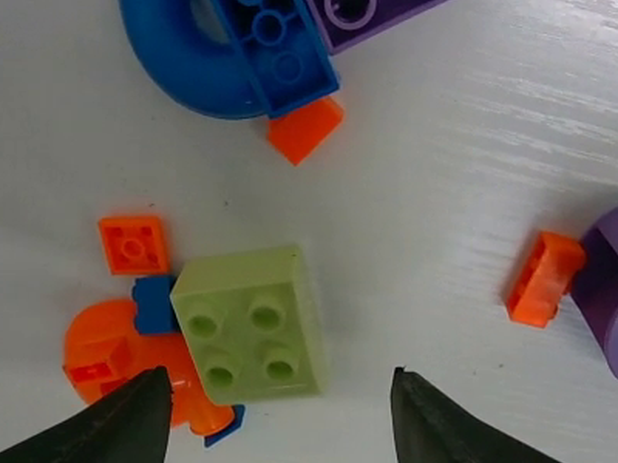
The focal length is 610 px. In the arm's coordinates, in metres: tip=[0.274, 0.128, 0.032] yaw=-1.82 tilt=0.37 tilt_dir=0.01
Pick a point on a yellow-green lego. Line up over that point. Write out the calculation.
Yellow-green lego: at (246, 312)
Spot straight below the gripper: (280, 368)
Error right in the picture ≈ -0.008 m
Error up in the picture ≈ 0.015 m
Picture right, in the arm's axes = (cos(yaw), sin(yaw)) = (cos(-1.82), sin(-1.82)) = (-0.247, -0.969)
Picture up, in the arm's axes = (-sin(yaw), cos(yaw)) = (0.969, -0.247)
Move = error right * picture right + error up * picture up = -0.008 * (-0.247, -0.969) + 0.015 * (0.969, -0.247) = (0.017, 0.004) m
Target = tip + move = (0.274, 0.128) + (0.017, 0.004) = (0.291, 0.132) m
Length of the move = sqrt(0.017^2 + 0.004^2) = 0.017 m
Lined up before the move (within 0.02 m)? 0.017 < 0.02, so yes
